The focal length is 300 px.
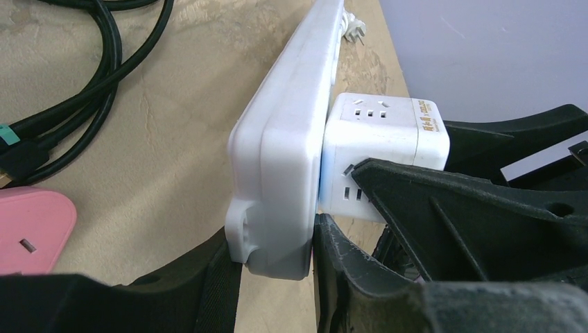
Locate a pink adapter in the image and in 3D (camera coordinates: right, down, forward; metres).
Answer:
(30, 229), at (-0.124, 0.028, 0.136)

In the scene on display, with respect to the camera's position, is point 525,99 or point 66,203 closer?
point 66,203

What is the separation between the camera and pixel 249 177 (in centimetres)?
9.9

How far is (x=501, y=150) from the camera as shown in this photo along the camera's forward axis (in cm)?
18.2

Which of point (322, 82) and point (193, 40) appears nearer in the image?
point (322, 82)

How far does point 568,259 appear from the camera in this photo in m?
0.117

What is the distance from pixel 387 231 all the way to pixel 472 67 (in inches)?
14.32

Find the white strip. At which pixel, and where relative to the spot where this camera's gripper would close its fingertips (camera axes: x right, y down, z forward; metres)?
(277, 139), offset (0.001, -0.034, -0.053)

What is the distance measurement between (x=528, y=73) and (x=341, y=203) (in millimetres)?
574

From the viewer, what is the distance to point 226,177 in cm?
25.6

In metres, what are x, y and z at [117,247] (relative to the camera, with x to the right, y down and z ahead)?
(-0.116, 0.050, 0.190)

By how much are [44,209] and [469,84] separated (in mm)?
666

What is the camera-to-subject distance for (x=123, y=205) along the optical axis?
0.638 ft

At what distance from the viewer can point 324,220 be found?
13.4cm

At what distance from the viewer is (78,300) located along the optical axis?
0.036m

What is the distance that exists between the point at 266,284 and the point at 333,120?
0.198 m

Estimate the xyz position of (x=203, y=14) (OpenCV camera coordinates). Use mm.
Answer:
(-81, -132, 253)

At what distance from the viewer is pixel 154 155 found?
21.2cm

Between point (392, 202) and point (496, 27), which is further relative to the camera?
point (496, 27)
